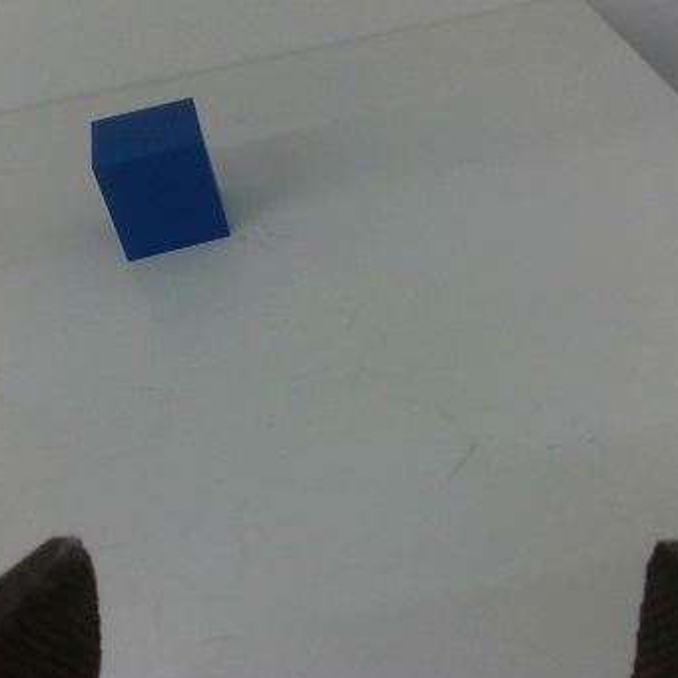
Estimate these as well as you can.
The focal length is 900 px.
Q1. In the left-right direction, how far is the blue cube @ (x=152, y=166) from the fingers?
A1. About 8.4cm left.

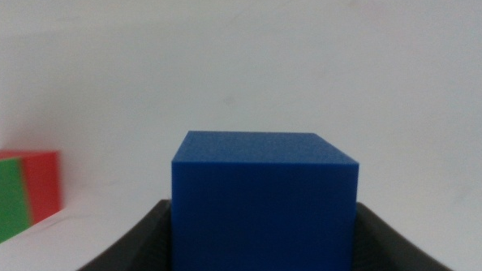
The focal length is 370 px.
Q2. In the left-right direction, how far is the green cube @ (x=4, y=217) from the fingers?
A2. About 16.4cm left.

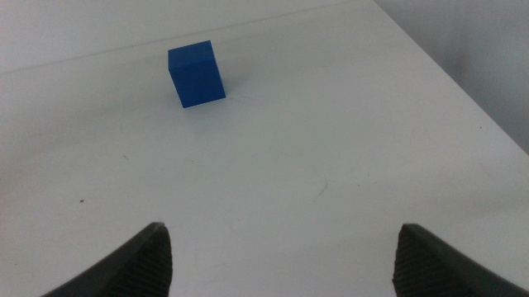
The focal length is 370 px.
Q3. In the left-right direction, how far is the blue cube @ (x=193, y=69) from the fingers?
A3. About 8.4cm left.

